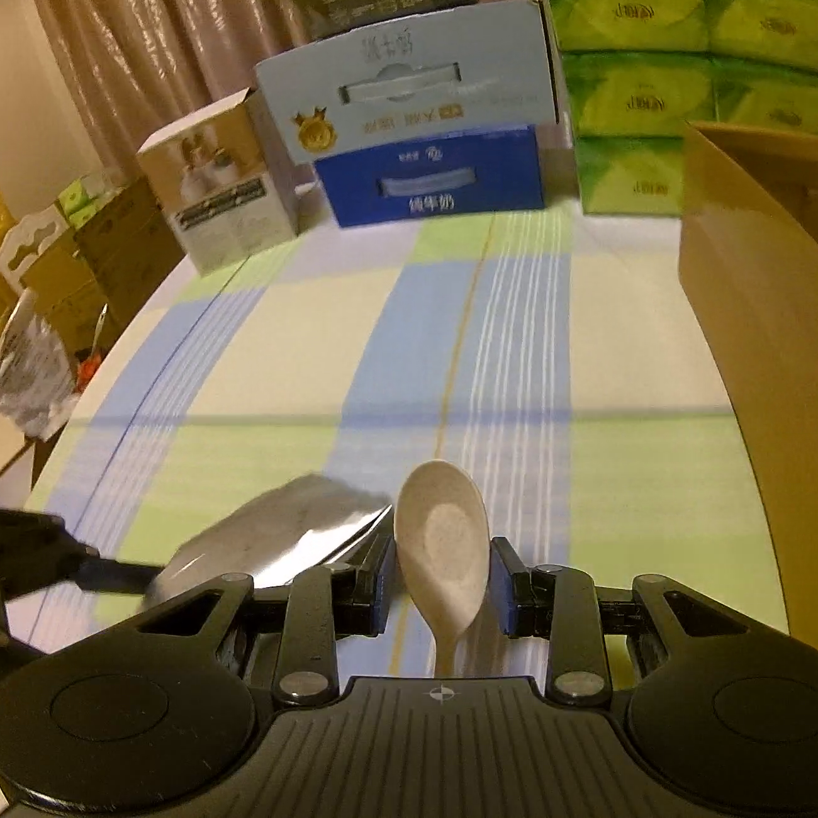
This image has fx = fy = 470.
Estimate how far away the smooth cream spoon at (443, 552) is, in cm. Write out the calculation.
Actual size ≈ 5.7 cm
Edges: (431, 461), (457, 644)
Size in the image = √((457 − 431)² + (644 − 461)²) = 185 px
Distance from the camera = focal length × actual size ÷ size in the image = 470 × 5.7 ÷ 185 = 14.5 cm
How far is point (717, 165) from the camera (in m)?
0.19
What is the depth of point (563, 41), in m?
0.27
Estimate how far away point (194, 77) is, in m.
1.03
